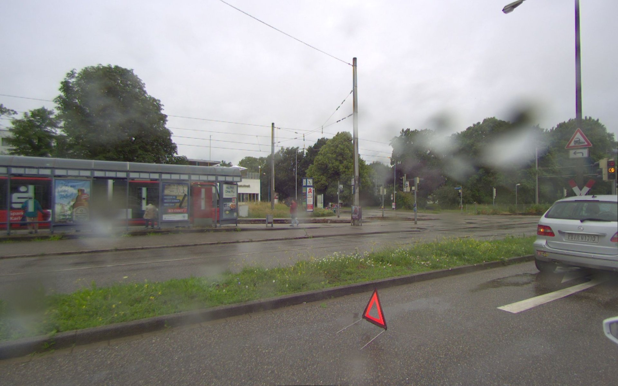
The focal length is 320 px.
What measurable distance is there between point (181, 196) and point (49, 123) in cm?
4762

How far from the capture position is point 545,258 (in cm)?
618

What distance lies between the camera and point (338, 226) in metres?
18.6

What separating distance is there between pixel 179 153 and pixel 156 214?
1347 inches

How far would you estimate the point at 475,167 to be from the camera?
207 ft

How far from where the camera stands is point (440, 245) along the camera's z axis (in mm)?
7686

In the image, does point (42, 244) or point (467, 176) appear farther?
point (467, 176)

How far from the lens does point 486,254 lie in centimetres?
733

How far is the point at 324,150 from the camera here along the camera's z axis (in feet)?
219

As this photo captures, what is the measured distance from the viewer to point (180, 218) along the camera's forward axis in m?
15.3

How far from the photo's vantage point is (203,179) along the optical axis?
693 inches

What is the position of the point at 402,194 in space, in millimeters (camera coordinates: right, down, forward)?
(15785, -149, 55173)

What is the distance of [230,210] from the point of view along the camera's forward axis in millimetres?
17049

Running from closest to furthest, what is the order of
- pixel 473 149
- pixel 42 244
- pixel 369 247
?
pixel 369 247, pixel 42 244, pixel 473 149

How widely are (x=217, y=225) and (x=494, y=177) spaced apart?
183ft

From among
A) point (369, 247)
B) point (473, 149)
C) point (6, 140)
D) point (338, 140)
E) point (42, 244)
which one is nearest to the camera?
point (369, 247)

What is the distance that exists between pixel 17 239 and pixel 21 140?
4619cm

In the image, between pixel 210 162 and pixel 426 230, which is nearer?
pixel 426 230

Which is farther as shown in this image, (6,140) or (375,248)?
(6,140)

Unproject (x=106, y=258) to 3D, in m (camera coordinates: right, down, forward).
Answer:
(-8.83, 2.63, 13.66)

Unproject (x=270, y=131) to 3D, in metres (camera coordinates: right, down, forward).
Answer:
(-4.18, -6.41, 32.79)

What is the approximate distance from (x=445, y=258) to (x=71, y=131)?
4535 cm

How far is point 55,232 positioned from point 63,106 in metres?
36.5
